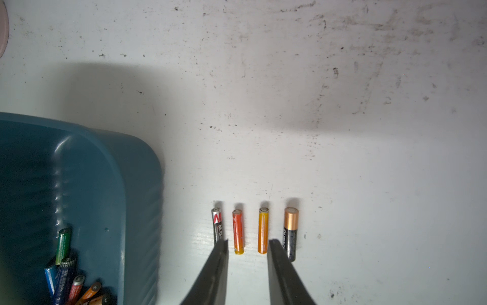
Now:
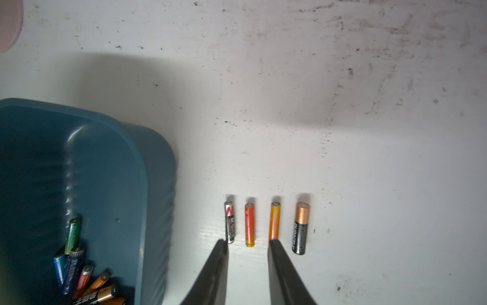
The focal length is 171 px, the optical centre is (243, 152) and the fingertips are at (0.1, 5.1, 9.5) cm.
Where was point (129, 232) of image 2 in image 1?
[116, 240]
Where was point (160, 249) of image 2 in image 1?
[147, 257]
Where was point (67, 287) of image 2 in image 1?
[58, 298]
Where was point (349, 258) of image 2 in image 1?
[341, 264]
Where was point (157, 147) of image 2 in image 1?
[138, 155]
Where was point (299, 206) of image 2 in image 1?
[287, 211]
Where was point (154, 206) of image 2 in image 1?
[138, 214]
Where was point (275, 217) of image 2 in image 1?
[264, 223]
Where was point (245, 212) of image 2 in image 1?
[233, 219]
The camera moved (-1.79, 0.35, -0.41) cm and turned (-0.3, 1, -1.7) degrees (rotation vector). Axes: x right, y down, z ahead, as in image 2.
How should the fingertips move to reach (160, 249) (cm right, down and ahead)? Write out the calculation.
Same point in image 1: (147, 257)
Lens distortion: small
Without the rotation = (147, 257) rotated by (0.3, -1, 1.7) degrees = (140, 254)
Parallax in x = 140 − 160 = -20 px
Pixels from centre = 140 − 243 = -103 px
Depth = (focal length × move right − pixels from centre × move ahead) ÷ parallax = (171 × (-1.79) − (-103) × (-0.41)) ÷ (-20) = (-306.09 − 42.23) ÷ (-20) = -348.32 ÷ (-20) = 17.4 cm
Right of the camera ≈ -8.5 cm
Down from the camera ≈ 9.2 cm
From the fingertips = (right, down, depth) − fingertips = (-8.5, 9.2, 17.4) − (0.1, 5.1, 9.5) = (-8.6, 4.1, 7.9) cm
Would closing now pinch that exact spot? no
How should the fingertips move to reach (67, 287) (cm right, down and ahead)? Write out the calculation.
Same point in image 1: (58, 298)
Lens distortion: small
Without the rotation = (58, 298) rotated by (0.3, -1, 1.7) degrees = (48, 294)
Parallax in x = 48 − 67 = -19 px
Pixels from centre = 48 − 243 = -195 px
Depth = (focal length × move right − pixels from centre × move ahead) ÷ parallax = (171 × (-1.79) − (-195) × (-0.41)) ÷ (-19) = (-306.09 − 79.95) ÷ (-19) = -386.04 ÷ (-19) = 20.3 cm
Right of the camera ≈ -21.0 cm
Down from the camera ≈ 14.9 cm
From the fingertips = (right, down, depth) − fingertips = (-21.0, 14.9, 20.3) − (0.1, 5.1, 9.5) = (-21.1, 9.8, 10.8) cm
Would closing now pinch that exact spot? no
